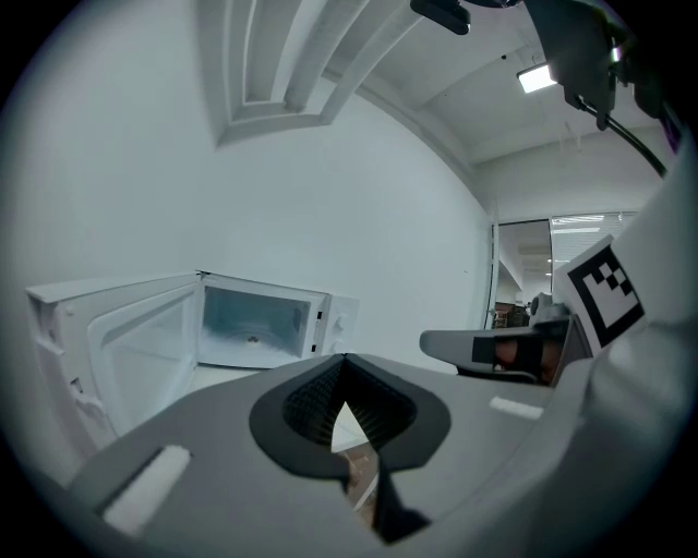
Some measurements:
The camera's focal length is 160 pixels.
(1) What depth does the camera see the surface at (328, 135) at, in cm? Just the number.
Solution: 82.0
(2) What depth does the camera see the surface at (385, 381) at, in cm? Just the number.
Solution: 7.2
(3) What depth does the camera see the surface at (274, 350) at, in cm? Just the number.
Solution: 47.3
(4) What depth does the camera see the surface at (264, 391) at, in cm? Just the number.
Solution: 6.2
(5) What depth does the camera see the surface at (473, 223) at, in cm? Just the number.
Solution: 173.9
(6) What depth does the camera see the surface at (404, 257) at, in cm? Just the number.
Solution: 110.9
